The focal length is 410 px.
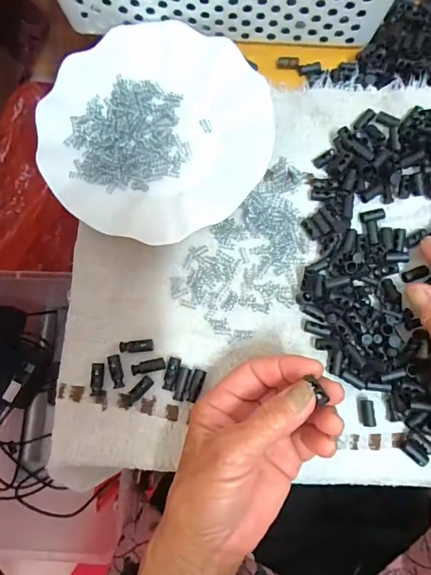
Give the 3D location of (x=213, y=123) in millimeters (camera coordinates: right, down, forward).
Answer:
(-2, -136, 344)

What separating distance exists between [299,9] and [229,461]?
0.340m

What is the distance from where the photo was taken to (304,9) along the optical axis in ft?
1.081

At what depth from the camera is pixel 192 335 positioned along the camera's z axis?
0.314m

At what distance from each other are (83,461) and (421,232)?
31.1 centimetres

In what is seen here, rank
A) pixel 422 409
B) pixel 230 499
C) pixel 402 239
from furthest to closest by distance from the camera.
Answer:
1. pixel 402 239
2. pixel 422 409
3. pixel 230 499

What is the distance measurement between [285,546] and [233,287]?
0.750 feet

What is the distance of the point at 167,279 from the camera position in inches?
12.81

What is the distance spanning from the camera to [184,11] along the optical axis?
1.103 feet

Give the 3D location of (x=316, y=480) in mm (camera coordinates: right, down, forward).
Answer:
(74, 142, 304)

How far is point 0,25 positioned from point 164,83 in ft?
1.883

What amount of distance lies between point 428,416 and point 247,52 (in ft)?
1.088

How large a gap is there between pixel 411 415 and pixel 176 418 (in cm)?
16.9

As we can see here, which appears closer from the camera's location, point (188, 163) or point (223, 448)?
point (223, 448)

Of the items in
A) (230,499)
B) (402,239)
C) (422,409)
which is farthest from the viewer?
(402,239)

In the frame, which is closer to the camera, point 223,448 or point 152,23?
point 223,448

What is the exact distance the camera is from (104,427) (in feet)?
0.992

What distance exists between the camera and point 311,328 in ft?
1.014

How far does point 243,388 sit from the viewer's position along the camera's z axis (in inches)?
10.51

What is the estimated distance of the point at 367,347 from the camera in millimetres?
306

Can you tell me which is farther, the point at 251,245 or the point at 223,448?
the point at 251,245

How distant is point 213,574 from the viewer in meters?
0.244

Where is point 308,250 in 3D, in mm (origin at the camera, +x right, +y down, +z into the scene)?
(74, -30, 328)
